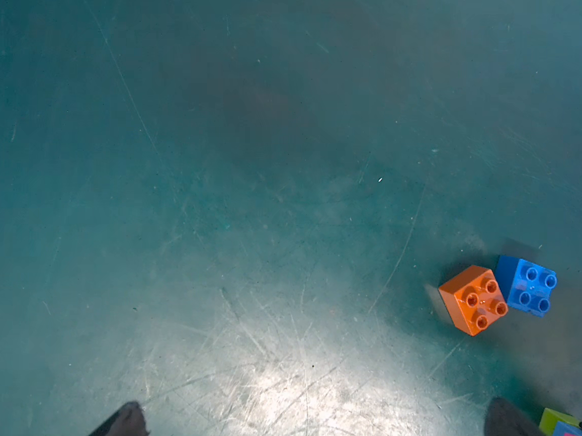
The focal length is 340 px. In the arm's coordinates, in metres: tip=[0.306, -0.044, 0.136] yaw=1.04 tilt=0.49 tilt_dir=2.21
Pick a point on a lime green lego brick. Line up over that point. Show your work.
Lime green lego brick: pixel (551, 416)
Spot straight below the gripper: (274, 285)
Offset right in the image ≈ 0.201 m
Offset up in the image ≈ -0.098 m
Image right, in the arm's axes = (cos(yaw), sin(yaw)) = (cos(1.04), sin(1.04)) = (0.506, 0.862)
Image up, in the arm's axes = (-sin(yaw), cos(yaw)) = (-0.862, 0.506)
Move = offset right · image right + offset up · image up = 0.201 · (0.506, 0.862) + (-0.098) · (-0.862, 0.506) = (0.186, 0.124) m
New position = tip + move = (0.306, -0.044) + (0.186, 0.124) = (0.492, 0.080) m
Distance to move = √(0.186² + 0.124²) = 0.224 m
Lined up before the move (within 0.02 m)? 0.224 ≥ 0.02, so no
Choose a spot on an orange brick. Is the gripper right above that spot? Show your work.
Orange brick: pixel (473, 300)
Spot straight below the gripper: (274, 285)
Offset right in the image ≈ 0.128 m
Offset up in the image ≈ -0.011 m
Image right, in the arm's axes = (cos(yaw), sin(yaw)) = (cos(1.04), sin(1.04)) = (0.506, 0.862)
Image up, in the arm's axes = (-sin(yaw), cos(yaw)) = (-0.862, 0.506)
Move = offset right · image right + offset up · image up = 0.128 · (0.506, 0.862) + (-0.011) · (-0.862, 0.506) = (0.074, 0.105) m
New position = tip + move = (0.306, -0.044) + (0.074, 0.105) = (0.380, 0.061) m
Distance to move = √(0.074² + 0.105²) = 0.128 m
Lined up (within 0.02 m)? 0.128 ≥ 0.02, so no
